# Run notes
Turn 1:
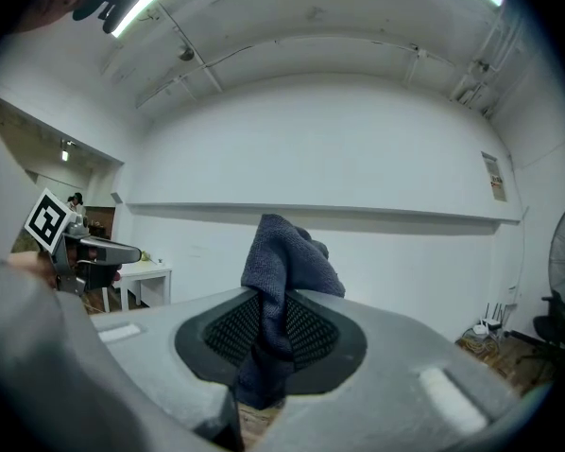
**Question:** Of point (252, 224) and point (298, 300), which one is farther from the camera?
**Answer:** Point (252, 224).

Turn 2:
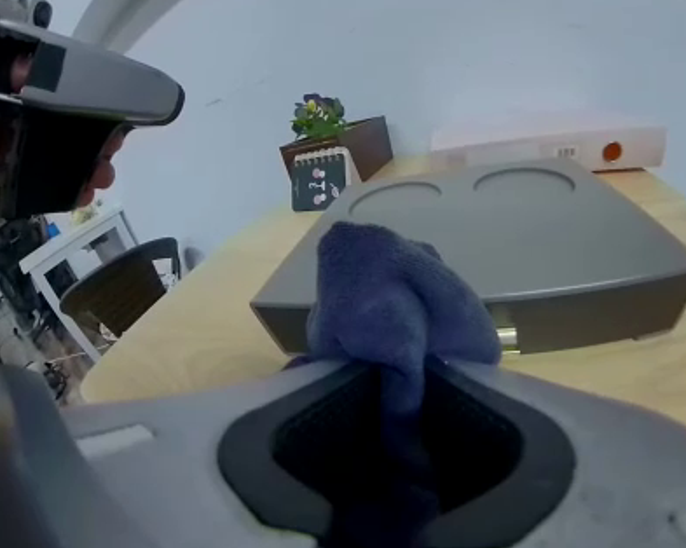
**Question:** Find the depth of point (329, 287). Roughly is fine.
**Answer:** Approx. 11 cm.

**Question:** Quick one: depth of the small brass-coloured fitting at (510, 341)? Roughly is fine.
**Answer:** Approx. 11 cm.

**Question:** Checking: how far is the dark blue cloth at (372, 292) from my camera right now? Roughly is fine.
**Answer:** Approx. 10 cm.

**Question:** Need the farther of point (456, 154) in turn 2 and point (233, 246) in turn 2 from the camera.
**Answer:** Point (233, 246) in turn 2.

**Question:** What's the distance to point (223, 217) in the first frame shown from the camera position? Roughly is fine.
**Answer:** Approx. 128 cm.

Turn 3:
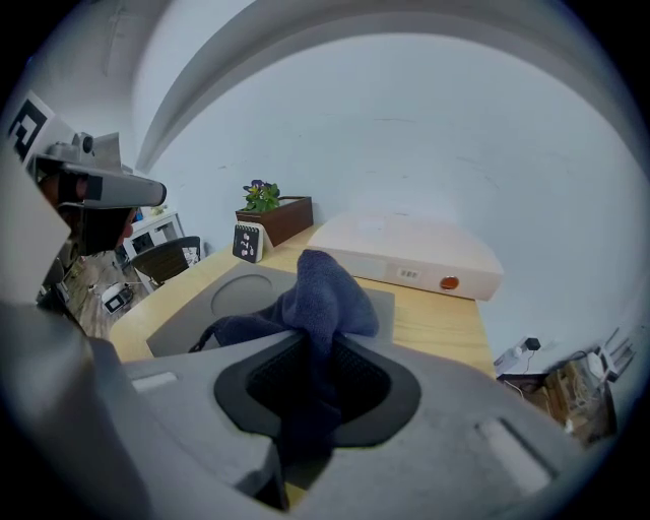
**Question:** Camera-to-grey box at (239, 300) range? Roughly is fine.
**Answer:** Approx. 17 cm.

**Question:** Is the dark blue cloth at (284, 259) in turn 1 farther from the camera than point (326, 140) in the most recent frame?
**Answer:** No.

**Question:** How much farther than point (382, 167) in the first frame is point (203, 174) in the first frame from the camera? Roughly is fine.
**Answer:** Approx. 29 cm.

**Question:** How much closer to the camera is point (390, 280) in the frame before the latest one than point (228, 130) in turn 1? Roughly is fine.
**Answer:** 111 cm.

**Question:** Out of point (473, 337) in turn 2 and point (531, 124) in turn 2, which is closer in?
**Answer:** Point (473, 337) in turn 2.

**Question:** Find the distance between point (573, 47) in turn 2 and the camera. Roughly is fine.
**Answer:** Approx. 25 cm.

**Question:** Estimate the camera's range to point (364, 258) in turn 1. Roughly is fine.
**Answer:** Approx. 102 cm.

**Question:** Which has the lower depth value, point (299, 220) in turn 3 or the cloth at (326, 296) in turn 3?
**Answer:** The cloth at (326, 296) in turn 3.

